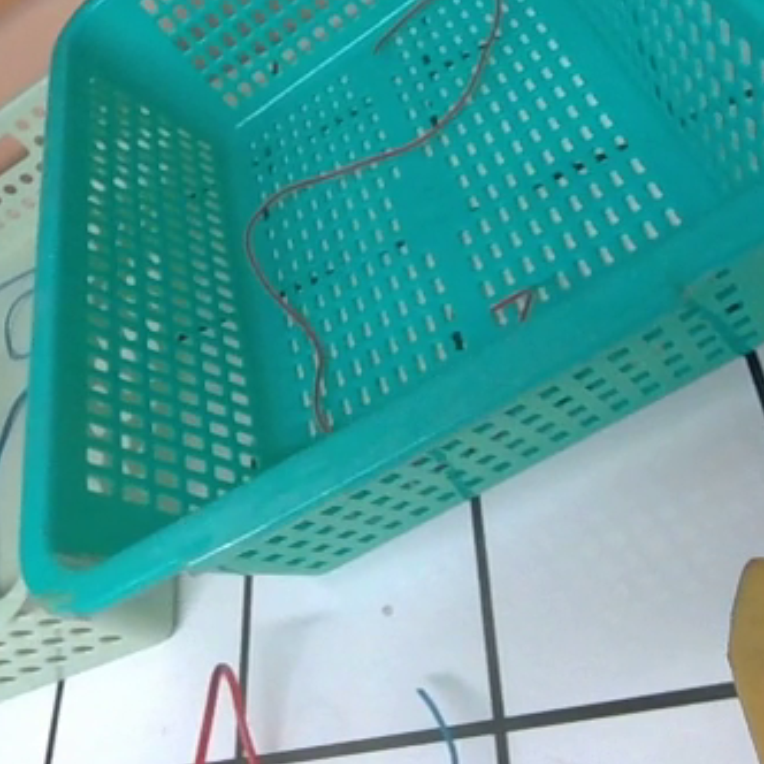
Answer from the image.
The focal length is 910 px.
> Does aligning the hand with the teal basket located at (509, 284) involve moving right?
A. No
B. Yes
B. Yes
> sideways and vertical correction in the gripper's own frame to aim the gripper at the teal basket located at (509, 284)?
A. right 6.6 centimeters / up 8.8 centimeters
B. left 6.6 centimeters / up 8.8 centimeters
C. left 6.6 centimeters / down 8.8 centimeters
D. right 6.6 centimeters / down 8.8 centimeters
D. right 6.6 centimeters / down 8.8 centimeters
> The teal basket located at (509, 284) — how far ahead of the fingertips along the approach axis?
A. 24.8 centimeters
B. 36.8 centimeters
A. 24.8 centimeters
